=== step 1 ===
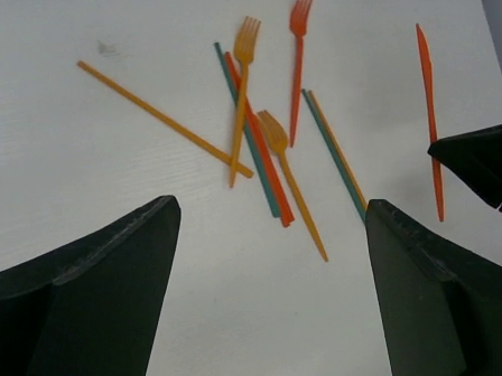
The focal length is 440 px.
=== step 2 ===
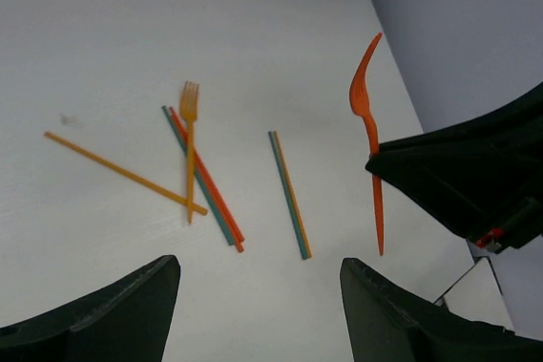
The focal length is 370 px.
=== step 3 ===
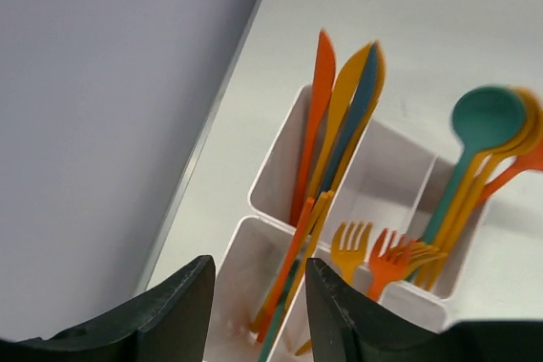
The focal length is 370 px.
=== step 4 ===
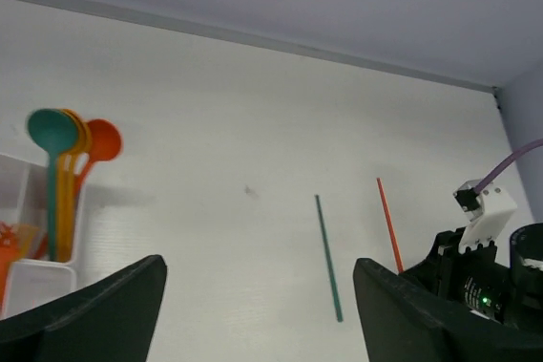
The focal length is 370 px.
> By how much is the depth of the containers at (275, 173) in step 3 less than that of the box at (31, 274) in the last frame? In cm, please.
8.1
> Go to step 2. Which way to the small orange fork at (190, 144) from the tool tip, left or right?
left
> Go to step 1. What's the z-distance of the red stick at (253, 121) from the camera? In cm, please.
45.1
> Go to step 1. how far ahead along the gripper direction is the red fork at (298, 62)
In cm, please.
31.3
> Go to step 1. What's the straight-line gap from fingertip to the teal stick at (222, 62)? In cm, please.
31.9
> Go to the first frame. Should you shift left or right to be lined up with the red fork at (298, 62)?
right
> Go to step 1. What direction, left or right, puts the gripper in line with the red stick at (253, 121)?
left
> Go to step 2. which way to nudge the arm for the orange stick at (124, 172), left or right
left
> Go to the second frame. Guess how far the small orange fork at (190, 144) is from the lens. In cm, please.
44.9
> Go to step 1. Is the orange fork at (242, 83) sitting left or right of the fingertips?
left
